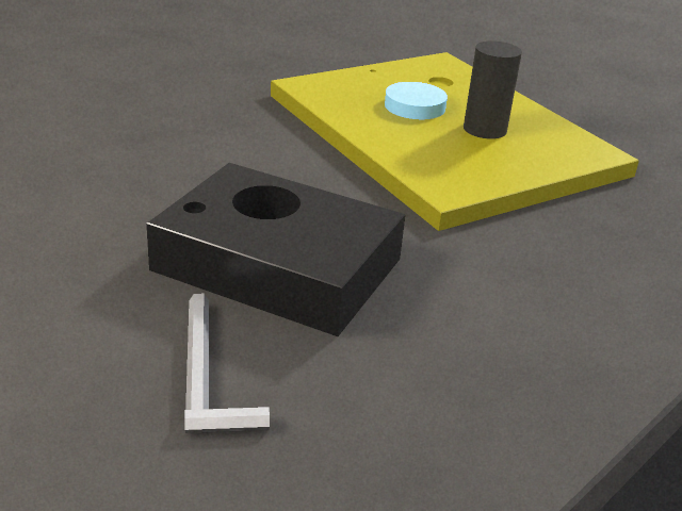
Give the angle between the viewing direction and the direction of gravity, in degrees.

57

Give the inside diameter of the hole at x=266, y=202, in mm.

35

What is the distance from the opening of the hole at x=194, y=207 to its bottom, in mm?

4

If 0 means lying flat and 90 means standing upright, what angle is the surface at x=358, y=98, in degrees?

0

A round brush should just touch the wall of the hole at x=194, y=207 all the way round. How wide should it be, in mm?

11

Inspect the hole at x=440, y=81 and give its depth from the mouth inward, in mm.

3

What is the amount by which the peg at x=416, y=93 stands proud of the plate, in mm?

10

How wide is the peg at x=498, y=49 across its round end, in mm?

29

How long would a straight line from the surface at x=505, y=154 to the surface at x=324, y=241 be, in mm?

180

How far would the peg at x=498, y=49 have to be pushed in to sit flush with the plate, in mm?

55

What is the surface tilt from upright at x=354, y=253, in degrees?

90

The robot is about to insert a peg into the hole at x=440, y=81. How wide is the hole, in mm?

18

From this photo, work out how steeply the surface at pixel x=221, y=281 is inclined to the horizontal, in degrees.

90

